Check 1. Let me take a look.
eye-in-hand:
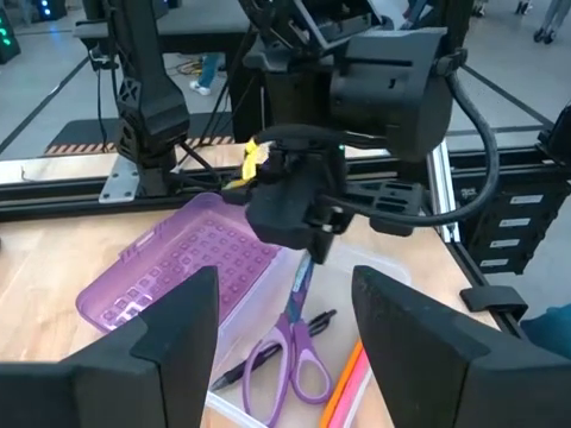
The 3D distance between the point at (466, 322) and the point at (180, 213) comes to 41.4 cm.
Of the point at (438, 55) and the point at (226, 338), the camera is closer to the point at (438, 55).
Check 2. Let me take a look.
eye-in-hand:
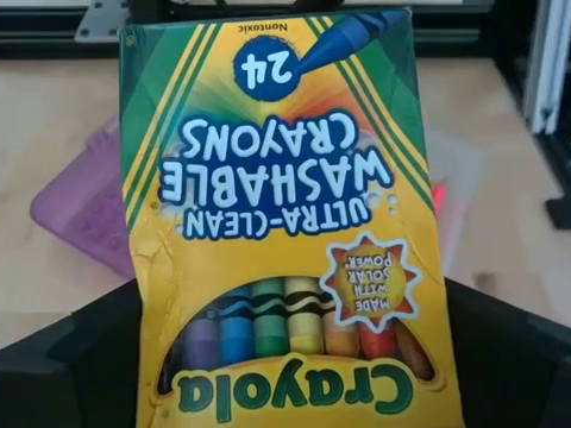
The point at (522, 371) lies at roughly 6.8 cm from the camera.
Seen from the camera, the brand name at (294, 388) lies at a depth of 7.9 cm.
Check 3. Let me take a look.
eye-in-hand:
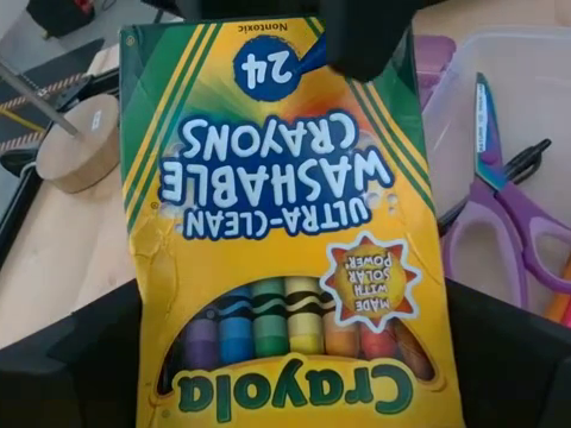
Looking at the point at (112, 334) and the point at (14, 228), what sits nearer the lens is the point at (112, 334).
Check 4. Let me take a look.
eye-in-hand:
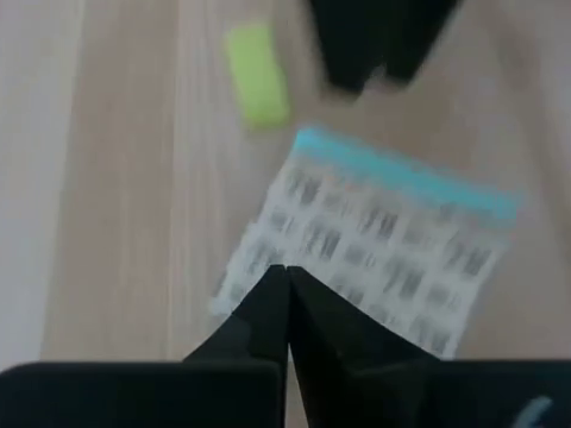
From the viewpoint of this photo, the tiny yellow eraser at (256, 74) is 17.2 cm away.
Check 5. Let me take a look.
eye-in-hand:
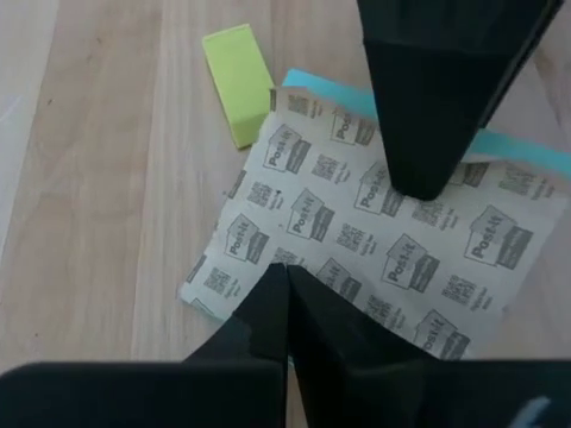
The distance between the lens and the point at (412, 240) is 10.0 cm.
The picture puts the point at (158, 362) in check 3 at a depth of 7.8 cm.
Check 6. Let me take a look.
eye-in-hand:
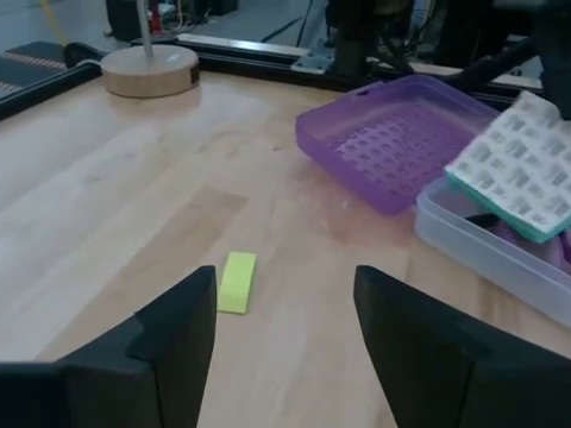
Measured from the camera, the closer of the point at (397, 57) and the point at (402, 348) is the point at (402, 348).
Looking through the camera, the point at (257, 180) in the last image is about 37.0 cm away.
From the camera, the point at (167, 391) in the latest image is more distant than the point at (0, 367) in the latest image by 3.0 cm.
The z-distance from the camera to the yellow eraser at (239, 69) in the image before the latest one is 11.6 cm.
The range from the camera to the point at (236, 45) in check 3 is 8.8 cm.
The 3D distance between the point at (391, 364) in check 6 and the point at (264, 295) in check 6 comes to 17.7 cm.
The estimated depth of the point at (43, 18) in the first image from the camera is 493.0 cm.
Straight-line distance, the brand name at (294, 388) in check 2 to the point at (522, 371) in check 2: 4.1 cm.
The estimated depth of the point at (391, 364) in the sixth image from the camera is 8.7 cm.
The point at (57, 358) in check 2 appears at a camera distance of 5.6 cm.
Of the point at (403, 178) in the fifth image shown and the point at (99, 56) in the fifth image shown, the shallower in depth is the point at (403, 178) in the fifth image shown.
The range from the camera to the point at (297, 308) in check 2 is 8.2 cm.
